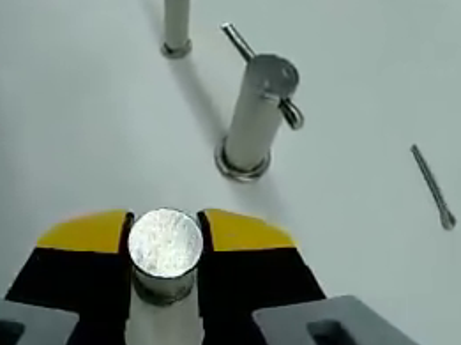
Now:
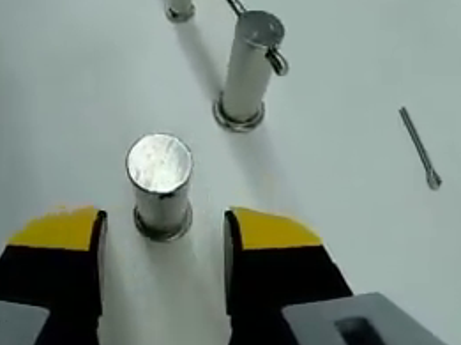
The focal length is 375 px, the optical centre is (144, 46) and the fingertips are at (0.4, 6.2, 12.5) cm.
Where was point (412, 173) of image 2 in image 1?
[425, 213]
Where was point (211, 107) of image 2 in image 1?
[213, 154]
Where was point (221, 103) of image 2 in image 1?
[224, 150]
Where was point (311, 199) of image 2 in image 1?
[318, 243]
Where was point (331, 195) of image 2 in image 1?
[342, 243]
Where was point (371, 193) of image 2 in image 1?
[384, 238]
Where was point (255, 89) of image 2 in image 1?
[263, 137]
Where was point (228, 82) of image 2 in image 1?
[233, 128]
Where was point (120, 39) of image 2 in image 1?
[113, 78]
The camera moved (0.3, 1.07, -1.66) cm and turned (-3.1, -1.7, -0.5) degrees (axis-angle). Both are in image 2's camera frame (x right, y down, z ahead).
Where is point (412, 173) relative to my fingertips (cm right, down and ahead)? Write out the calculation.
Same point in image 1: (425, 213)
Lens distortion: too large to triangulate
Estimated depth ≈ 15.4 cm
Right of the camera ≈ 14.3 cm
Down from the camera ≈ 6.7 cm
From the fingertips = (right, down, depth) − fingertips = (14.3, 6.7, 15.4) − (0.4, 6.2, 12.5) = (13.9, 0.5, 2.9) cm
Between the fingers? no
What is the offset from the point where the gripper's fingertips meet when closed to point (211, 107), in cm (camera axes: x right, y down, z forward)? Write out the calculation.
Same point in image 1: (213, 154)
Lens distortion: too large to triangulate
Estimated depth ≈ 19.1 cm
Right of the camera = (x − centre x) × depth / focal length = (211 − 144) × 19.1 / 375 = 3.4 cm
Down from the camera = (y − centre y) × depth / focal length = (107 − 46) × 19.1 / 375 = 3.1 cm
From the fingertips = (right, down, depth) − fingertips = (3.4, 3.1, 19.1) − (0.4, 6.2, 12.5) = (3.0, -3.1, 6.6) cm
Between the fingers? no
